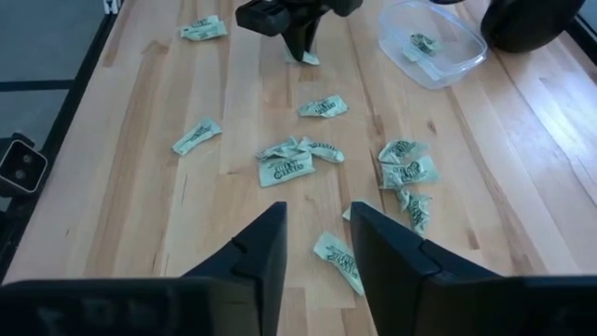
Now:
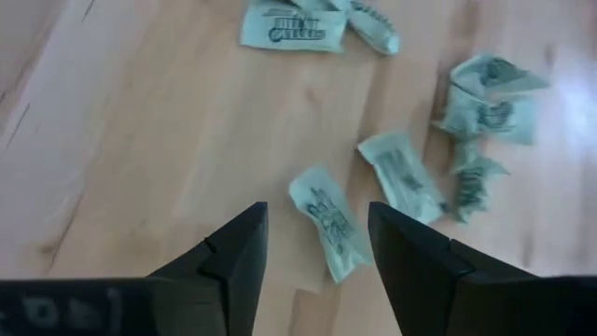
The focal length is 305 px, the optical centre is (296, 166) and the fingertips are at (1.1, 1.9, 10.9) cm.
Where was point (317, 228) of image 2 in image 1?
[337, 267]
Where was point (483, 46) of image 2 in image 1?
[391, 136]
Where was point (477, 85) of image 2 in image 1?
[395, 158]
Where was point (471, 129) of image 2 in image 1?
[399, 182]
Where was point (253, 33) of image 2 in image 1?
[266, 178]
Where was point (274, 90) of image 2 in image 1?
[287, 203]
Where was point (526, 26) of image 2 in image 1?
[411, 117]
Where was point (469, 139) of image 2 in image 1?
[401, 188]
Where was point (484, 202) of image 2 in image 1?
[426, 218]
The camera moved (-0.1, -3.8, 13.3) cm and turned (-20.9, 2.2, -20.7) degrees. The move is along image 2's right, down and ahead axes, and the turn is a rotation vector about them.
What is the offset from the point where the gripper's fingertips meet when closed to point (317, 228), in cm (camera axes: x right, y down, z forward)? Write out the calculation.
Same point in image 1: (337, 267)
Lens distortion: small
Without the rotation = (337, 267) rotated by (20.9, -2.2, 20.7) degrees = (307, 160)
Parallax in y = 160 - 228 = -68 px
Pixels from centre = 160 - 166 = -6 px
Depth = (focal length * move down - pixels from centre * move ahead) / parallax = (305 * (-3.8) - (-6) * 13.3) / (-68) = (-1159 - (-79.8)) / (-68) = -1079.2 / (-68) = 15.9 cm
Right of the camera = (x - centre x) * depth / focal length = (317 - 296) * 15.9 / 305 = 1.1 cm
Down from the camera = (y - centre y) * depth / focal length = (228 - 166) * 15.9 / 305 = 3.2 cm
From the fingertips = (right, down, depth) - fingertips = (1.1, 3.2, 15.9) - (1.1, 1.9, 10.9) = (0.0, 1.3, 5.0) cm
Between the fingers? no
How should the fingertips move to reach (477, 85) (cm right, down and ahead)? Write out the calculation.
Same point in image 1: (395, 158)
Lens distortion: small
Without the rotation = (395, 158) rotated by (20.9, -2.2, 20.7) degrees = (404, 81)
Parallax in x = 404 - 477 = -73 px
Pixels from centre = 404 - 296 = 108 px
Depth = (focal length * move right - pixels from centre * move ahead) / parallax = (305 * (-0.1) - 108 * 13.3) / (-73) = (-30.5 - 1436.4) / (-73) = -1466.9 / (-73) = 20.1 cm
Right of the camera: about 12.1 cm
Down from the camera: about -5.4 cm
From the fingertips = (right, down, depth) - fingertips = (12.1, -5.4, 20.1) - (1.1, 1.9, 10.9) = (11.0, -7.3, 9.2) cm
Between the fingers? no
